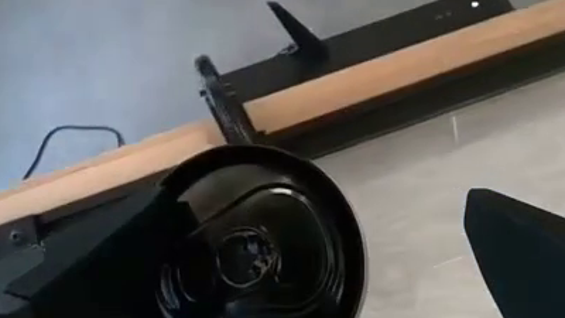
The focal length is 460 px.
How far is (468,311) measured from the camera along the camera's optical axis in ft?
0.783

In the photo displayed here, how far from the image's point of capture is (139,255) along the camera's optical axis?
0.298 ft

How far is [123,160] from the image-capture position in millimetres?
244

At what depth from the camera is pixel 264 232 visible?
0.373ft

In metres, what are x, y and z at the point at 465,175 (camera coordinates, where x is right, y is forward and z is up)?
(0.099, 0.248, -0.009)

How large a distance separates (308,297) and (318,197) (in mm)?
24

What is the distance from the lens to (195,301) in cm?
10.9

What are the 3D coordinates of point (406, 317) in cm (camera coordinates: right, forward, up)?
(6.4, 24.0, -8.1)

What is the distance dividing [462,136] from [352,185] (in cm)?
6.7

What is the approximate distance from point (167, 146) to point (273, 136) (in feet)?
0.185

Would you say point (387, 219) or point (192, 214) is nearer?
point (192, 214)

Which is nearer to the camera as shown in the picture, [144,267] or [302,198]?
[144,267]

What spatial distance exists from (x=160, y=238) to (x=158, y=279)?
10mm

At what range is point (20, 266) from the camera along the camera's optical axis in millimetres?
67

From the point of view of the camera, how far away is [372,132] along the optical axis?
0.824ft

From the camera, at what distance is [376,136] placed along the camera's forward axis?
0.826 ft

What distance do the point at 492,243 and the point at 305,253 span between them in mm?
42

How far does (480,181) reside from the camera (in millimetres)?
247

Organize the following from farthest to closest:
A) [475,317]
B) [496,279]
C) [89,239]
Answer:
[475,317] → [496,279] → [89,239]

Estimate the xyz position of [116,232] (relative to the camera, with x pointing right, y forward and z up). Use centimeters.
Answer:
(-2.9, 8.1, -1.3)

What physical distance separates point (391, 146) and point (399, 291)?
0.252ft

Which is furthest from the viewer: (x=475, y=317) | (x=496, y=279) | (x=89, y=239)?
(x=475, y=317)

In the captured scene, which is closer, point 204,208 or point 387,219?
point 204,208
